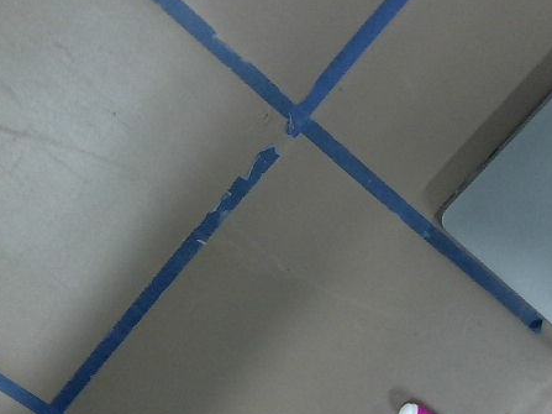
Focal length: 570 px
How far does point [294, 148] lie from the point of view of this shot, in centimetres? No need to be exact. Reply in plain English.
Depth: 36 cm.
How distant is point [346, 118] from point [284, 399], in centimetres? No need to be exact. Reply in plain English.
I'd say 19 cm.
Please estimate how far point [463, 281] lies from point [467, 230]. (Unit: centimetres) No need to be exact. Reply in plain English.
Roughly 4 cm in a straight line.
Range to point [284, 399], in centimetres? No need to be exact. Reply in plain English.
The camera is 39 cm from point [284, 399].
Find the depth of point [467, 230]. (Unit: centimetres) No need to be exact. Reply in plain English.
It's roughly 37 cm from the lens.
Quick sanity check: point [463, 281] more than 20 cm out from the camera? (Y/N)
Y
